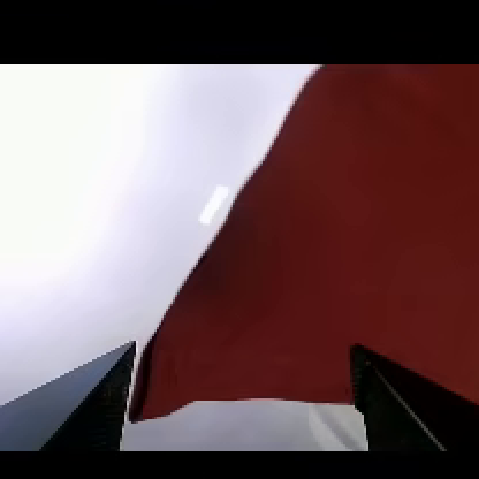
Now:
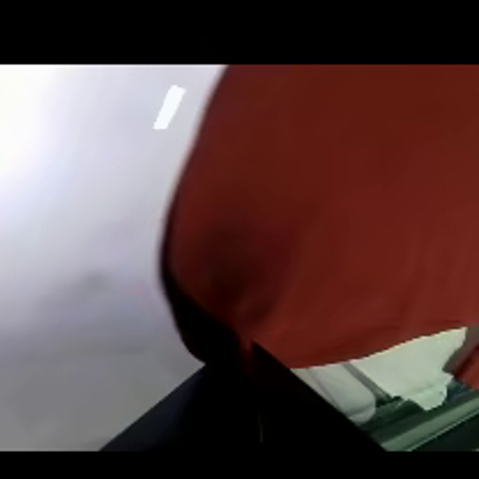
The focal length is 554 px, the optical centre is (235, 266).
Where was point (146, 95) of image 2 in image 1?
[199, 181]
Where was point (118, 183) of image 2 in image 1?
[175, 233]
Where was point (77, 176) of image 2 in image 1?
[151, 225]
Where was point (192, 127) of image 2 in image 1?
[226, 204]
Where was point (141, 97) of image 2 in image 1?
[196, 182]
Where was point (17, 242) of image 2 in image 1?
[109, 262]
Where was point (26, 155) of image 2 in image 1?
[125, 208]
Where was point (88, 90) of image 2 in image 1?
[166, 175]
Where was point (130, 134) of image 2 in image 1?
[186, 203]
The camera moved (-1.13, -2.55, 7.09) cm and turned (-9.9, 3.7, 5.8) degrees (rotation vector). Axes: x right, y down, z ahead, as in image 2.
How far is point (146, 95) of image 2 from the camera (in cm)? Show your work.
In image 1: (199, 181)
Lens distortion: small
With the camera's turn undone = (199, 181) rotated by (9.9, -3.7, -5.8) degrees = (147, 85)
Shift in y = 85 − 95 = -10 px
Pixels from centre = 85 − 266 = -181 px
Depth = (focal length × move down − pixels from centre × move ahead) / shift = (554 × (-2.55) − (-181) × 7.09) / (-10) = (-1412.7 − (-1283.29)) / (-10) = -129.41 / (-10) = 12.9 cm
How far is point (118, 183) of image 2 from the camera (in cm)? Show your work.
In image 1: (175, 233)
Lens distortion: small
With the camera's turn undone = (175, 233) rotated by (9.9, -3.7, -5.8) degrees = (128, 143)
Shift in y = 143 − 183 = -40 px
Pixels from centre = 143 − 266 = -123 px
Depth = (focal length × move down − pixels from centre × move ahead) / shift = (554 × (-2.55) − (-123) × 7.09) / (-40) = (-1412.7 − (-872.07)) / (-40) = -540.63 / (-40) = 13.5 cm
